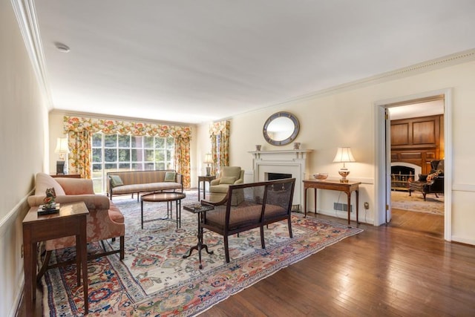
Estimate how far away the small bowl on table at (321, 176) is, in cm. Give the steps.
Endpoints: (313, 176), (328, 176)
Real size ≈ 27.8 cm
Size in pixels = 328 - 313 = 15 px
Focal length ≈ 220 px
Distance from the camera = focal length × real size / size in pixels = 220 × 27.8 / 15 = 407.7 cm
